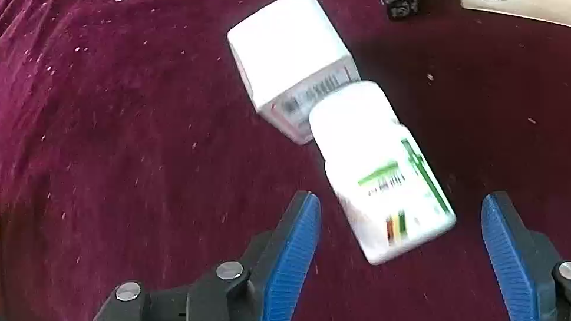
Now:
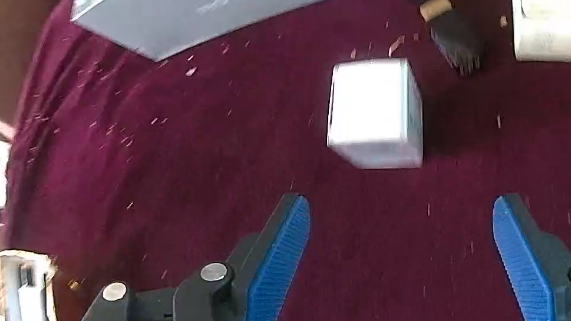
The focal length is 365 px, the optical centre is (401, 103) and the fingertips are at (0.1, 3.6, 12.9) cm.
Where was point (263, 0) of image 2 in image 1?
out of view
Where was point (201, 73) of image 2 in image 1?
[128, 1]
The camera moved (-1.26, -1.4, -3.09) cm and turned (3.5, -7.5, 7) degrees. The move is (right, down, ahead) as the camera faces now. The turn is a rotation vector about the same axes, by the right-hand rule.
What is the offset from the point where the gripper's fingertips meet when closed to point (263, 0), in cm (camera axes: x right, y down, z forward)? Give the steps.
Match in image 1: out of view, so can't triangulate
Estimated depth ≈ 22.9 cm
Right of the camera ≈ -9.4 cm
Down from the camera ≈ -7.0 cm
Offset = (right, down, depth) - fingertips = (-9.4, -7.0, 22.9) - (0.1, 3.6, 12.9) = (-9.5, -10.6, 10.0) cm
Between the fingers? no
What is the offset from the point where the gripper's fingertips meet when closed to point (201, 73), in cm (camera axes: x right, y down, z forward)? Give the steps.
Match in image 1: (128, 1)
Lens distortion: too large to triangulate
Estimated depth ≈ 24.8 cm
Right of the camera ≈ -15.3 cm
Down from the camera ≈ -2.3 cm
Offset = (right, down, depth) - fingertips = (-15.3, -2.3, 24.8) - (0.1, 3.6, 12.9) = (-15.4, -5.9, 11.9) cm
Between the fingers? no
